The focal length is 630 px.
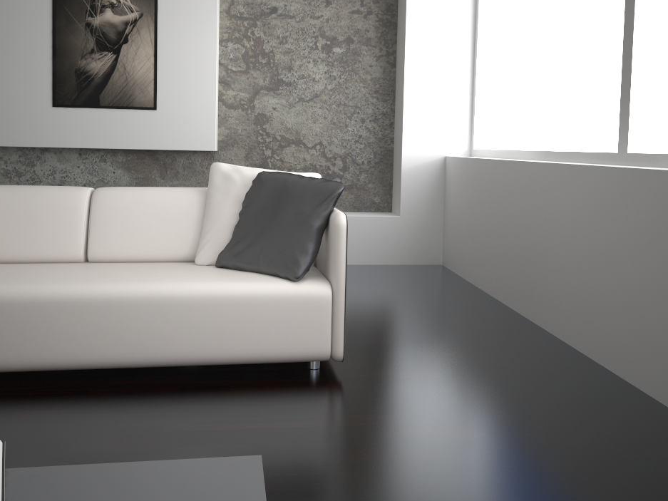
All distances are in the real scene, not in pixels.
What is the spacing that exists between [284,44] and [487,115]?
5.63ft

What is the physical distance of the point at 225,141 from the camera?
4966mm

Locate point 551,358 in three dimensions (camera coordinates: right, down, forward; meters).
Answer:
(0.97, 0.48, 2.90)

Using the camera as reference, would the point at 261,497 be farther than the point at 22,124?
No

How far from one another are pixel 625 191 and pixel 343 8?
3.09m

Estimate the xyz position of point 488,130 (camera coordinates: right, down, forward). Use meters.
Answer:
(1.24, -0.95, 4.95)

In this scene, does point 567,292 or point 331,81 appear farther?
point 331,81

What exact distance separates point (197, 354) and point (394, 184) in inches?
118

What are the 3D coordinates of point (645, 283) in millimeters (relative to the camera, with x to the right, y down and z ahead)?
(1216, 125, 2496)

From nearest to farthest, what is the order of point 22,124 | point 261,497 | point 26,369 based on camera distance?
point 261,497, point 26,369, point 22,124

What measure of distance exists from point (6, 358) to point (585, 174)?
2.54 m

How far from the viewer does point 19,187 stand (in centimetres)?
293

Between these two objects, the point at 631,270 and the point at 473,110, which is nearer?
the point at 631,270

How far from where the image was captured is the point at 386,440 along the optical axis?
81.8 inches

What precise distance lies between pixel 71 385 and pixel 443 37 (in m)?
3.69

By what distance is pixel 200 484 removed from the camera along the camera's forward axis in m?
1.18

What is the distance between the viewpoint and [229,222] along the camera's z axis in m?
2.91

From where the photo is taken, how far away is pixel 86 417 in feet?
7.13

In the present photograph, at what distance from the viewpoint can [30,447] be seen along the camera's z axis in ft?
6.43

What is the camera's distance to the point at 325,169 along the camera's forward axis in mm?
5112

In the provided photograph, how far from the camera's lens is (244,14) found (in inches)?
190

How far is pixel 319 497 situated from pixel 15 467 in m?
0.87

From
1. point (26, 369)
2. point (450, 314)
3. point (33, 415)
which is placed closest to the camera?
point (33, 415)
